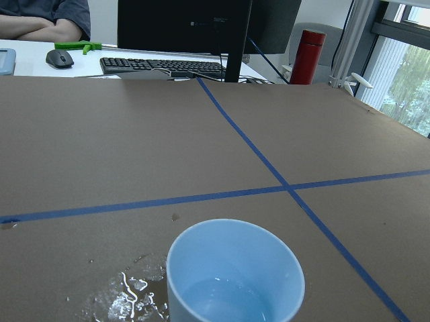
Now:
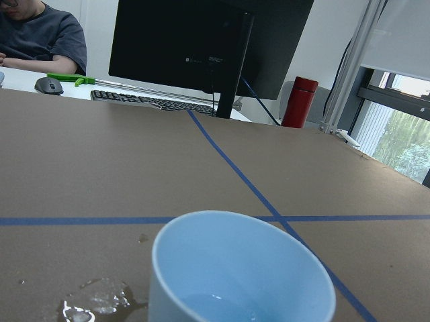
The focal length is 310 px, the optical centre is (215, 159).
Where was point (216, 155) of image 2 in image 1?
[228, 127]
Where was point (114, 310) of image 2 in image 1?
[162, 277]
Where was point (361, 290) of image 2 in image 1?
[355, 247]
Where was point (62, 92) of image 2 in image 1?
[72, 63]
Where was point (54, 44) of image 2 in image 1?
[58, 8]
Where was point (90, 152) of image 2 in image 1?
[117, 138]
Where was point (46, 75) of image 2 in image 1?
[54, 46]
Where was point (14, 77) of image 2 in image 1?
[25, 52]
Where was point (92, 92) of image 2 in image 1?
[101, 60]
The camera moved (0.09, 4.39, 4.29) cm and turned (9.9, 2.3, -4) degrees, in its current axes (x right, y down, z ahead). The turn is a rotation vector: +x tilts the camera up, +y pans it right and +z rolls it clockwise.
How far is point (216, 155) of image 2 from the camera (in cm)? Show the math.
Same point in image 1: (228, 127)
Lens distortion: small
Without the rotation = (228, 127) rotated by (-9.9, -2.3, 4) degrees = (216, 181)
Parallax in y = 181 − 155 = 26 px
Pixels from centre = 181 − 159 = 22 px
Depth = (focal length × move down − pixels from centre × move ahead) / parallax = (310 × 4.39 − 22 × 4.29) / 26 = (1360.9 − 94.38) / 26 = 1266.52 / 26 = 48.7 cm
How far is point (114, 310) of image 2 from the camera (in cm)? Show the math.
Same point in image 1: (162, 277)
Lens distortion: small
Without the rotation = (162, 277) rotated by (-9.9, -2.3, 4) degrees = (133, 340)
Parallax in y = 340 − 310 = 30 px
Pixels from centre = 340 − 159 = 181 px
Depth = (focal length × move down − pixels from centre × move ahead) / parallax = (310 × 4.39 − 181 × 4.29) / 30 = (1360.9 − 776.49) / 30 = 584.41 / 30 = 19.5 cm
